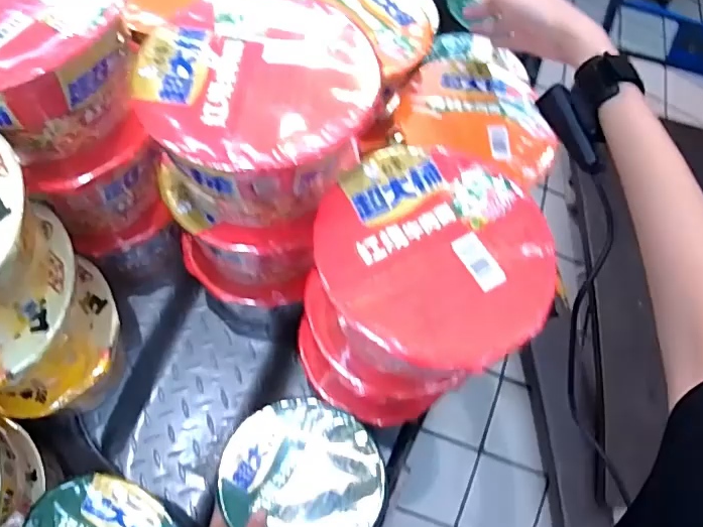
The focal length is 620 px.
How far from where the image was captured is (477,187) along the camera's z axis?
39.4 centimetres

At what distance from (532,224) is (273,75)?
0.182 metres

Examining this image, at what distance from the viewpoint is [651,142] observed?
362 mm

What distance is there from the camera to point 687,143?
187.9 cm

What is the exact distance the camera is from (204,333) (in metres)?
0.617

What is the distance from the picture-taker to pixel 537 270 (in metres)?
0.370

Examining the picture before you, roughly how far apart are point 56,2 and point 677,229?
15.44 inches

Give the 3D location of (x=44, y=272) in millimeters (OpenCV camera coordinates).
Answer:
(-208, 1, 388)

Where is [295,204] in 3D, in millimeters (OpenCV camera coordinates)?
(-35, -38, 401)

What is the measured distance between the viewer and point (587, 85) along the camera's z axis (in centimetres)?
40.6

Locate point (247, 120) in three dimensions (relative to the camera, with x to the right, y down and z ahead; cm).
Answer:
(-5.7, -8.3, 34.7)

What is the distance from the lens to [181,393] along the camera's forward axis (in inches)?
23.20

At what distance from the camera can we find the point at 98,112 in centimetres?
37.3

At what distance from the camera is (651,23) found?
7.157 feet
